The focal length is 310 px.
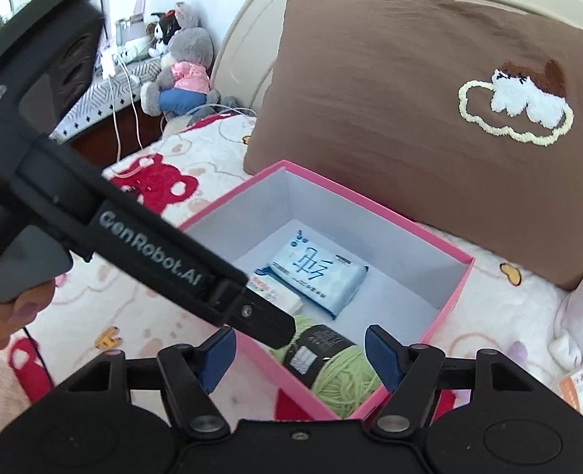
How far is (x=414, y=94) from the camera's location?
336 mm

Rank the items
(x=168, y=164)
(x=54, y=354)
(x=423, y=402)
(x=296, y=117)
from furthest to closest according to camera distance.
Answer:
(x=168, y=164), (x=296, y=117), (x=54, y=354), (x=423, y=402)

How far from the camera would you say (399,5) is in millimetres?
342

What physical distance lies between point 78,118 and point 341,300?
946mm

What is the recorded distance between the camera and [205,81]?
860 millimetres

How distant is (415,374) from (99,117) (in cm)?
106.8

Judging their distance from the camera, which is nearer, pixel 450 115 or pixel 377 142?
pixel 450 115

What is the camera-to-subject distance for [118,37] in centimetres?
87.9

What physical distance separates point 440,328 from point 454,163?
18.6 cm

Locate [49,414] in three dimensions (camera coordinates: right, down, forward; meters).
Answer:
(-0.055, 0.038, 0.048)

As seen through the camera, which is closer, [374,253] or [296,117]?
[374,253]

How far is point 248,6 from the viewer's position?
60.3 cm

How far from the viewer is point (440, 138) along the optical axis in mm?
327

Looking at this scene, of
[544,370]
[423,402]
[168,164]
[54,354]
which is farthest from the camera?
[168,164]

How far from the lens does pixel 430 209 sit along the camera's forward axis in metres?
0.374

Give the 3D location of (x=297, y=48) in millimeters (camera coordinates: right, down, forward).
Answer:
(8, -301, 443)

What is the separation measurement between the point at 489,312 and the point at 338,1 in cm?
48.9

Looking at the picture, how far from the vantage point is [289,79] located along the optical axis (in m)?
0.450

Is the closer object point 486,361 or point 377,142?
point 486,361

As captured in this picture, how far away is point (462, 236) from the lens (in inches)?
14.47

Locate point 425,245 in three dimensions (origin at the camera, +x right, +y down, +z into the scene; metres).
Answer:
(0.127, 0.006, 0.284)

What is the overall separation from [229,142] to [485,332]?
533mm

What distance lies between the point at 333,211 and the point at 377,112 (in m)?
0.140
